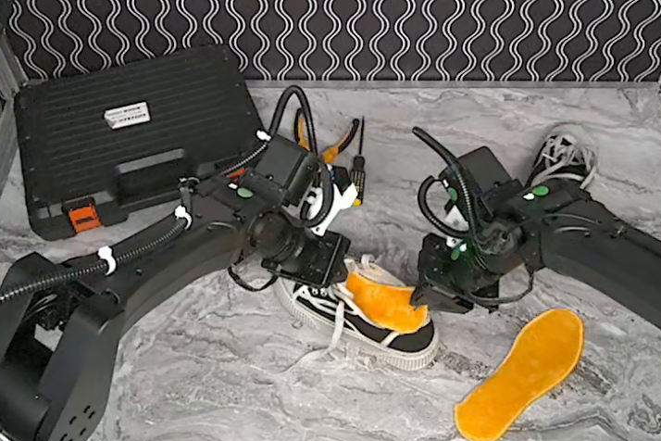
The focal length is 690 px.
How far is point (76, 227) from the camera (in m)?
0.999
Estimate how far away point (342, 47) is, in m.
1.223
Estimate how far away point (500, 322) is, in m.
0.950
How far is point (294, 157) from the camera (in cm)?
73.0
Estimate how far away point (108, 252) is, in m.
0.520
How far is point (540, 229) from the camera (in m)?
0.625
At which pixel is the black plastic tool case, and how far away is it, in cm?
(93, 145), 105.7 cm
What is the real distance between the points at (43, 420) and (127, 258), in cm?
12.9
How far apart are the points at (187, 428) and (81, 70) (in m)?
0.679
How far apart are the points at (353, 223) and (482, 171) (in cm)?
35.2
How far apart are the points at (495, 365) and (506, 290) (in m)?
0.117
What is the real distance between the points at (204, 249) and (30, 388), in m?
0.177
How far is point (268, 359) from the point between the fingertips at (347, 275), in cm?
15.8
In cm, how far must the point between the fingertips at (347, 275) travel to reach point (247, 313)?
16.6
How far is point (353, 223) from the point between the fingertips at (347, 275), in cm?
16.9
